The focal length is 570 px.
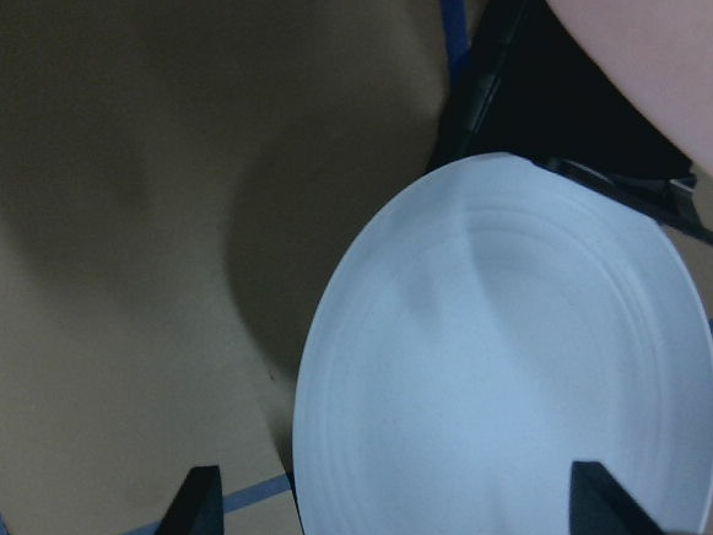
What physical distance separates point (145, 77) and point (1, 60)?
0.04m

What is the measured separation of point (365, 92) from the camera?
0.22 m

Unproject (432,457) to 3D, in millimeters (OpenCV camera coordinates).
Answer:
(34, 84, 251)

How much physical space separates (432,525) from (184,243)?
0.16m

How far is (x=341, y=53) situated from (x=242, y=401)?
15.0cm

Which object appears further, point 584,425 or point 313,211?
point 584,425

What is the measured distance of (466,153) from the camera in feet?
0.72

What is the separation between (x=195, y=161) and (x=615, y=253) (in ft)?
0.59

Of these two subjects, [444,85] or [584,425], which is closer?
[444,85]

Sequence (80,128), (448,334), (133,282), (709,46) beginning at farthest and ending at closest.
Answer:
(448,334)
(133,282)
(80,128)
(709,46)

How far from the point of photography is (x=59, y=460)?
231 millimetres

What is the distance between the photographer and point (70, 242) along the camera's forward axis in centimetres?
20.6

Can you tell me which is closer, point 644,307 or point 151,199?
point 151,199

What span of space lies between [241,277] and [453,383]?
10.3 centimetres

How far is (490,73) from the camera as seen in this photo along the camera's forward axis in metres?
0.22

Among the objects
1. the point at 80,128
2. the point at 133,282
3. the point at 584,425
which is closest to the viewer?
the point at 80,128

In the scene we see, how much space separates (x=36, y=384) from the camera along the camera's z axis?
0.717 ft

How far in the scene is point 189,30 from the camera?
0.20 meters

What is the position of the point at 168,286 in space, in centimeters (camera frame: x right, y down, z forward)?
(-7.4, 0.7, 22.2)

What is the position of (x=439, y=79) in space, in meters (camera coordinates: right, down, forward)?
(0.033, -0.075, 0.227)

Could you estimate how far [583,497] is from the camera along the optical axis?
0.452ft

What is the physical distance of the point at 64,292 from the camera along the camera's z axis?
0.21m

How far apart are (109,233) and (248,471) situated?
124mm
